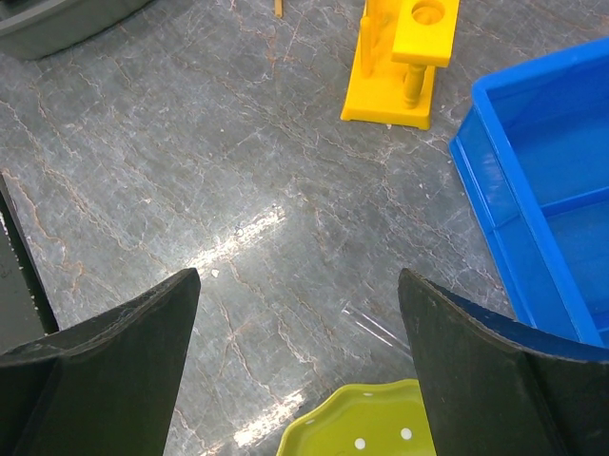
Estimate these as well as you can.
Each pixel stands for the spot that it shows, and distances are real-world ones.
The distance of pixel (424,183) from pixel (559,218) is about 108 millimeters.
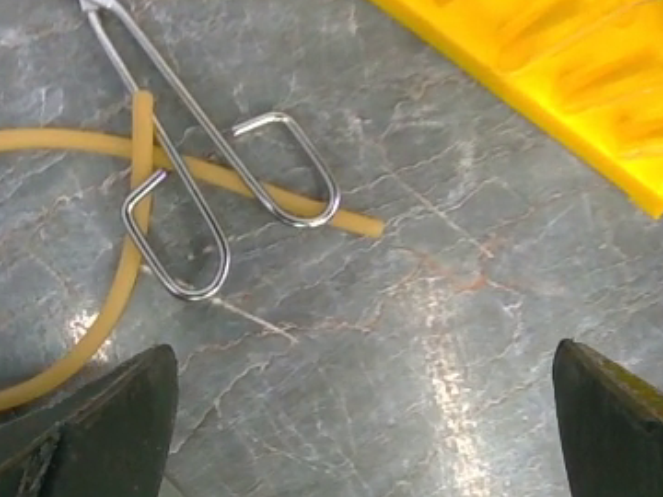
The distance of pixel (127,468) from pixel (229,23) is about 207 millimeters.
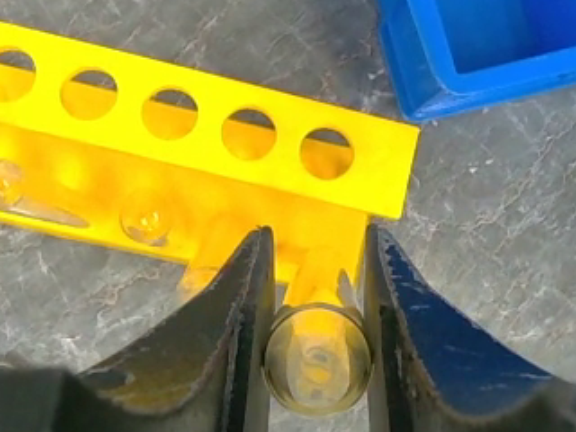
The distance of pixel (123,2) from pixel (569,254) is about 276 millimeters.
